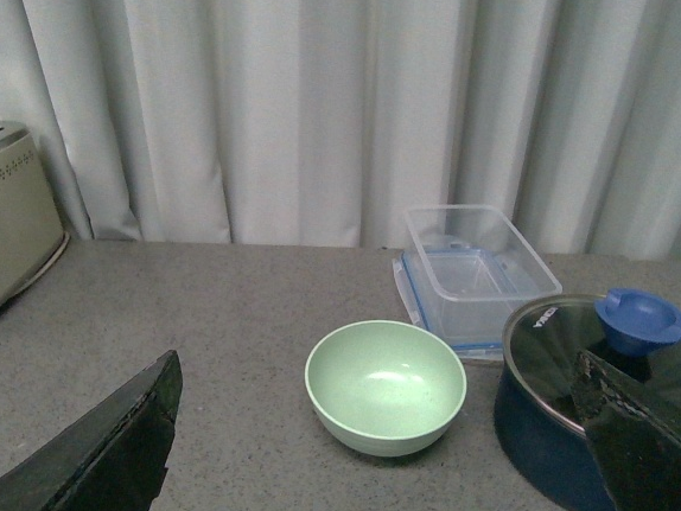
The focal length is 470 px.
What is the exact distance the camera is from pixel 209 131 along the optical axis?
0.601 m

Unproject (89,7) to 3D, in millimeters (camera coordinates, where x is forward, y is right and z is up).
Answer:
(536, -291, 288)

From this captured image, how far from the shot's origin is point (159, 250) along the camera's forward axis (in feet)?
2.222

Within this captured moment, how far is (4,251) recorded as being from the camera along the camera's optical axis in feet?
1.794

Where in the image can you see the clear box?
(475, 269)

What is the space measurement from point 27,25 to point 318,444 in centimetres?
57.2

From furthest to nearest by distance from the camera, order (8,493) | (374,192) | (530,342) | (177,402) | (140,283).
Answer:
(374,192), (140,283), (530,342), (177,402), (8,493)

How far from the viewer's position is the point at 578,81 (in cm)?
58.5

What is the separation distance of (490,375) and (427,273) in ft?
0.390

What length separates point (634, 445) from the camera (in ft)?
0.271

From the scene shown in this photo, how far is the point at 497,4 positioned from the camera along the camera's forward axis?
55.0cm

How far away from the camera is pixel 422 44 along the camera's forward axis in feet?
1.810

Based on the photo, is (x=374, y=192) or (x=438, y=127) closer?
(x=438, y=127)

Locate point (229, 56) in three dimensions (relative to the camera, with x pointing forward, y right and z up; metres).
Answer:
(0.564, -0.134, 0.240)

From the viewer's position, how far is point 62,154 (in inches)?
24.46

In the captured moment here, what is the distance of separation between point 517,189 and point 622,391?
1.976 feet

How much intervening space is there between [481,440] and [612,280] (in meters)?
0.349
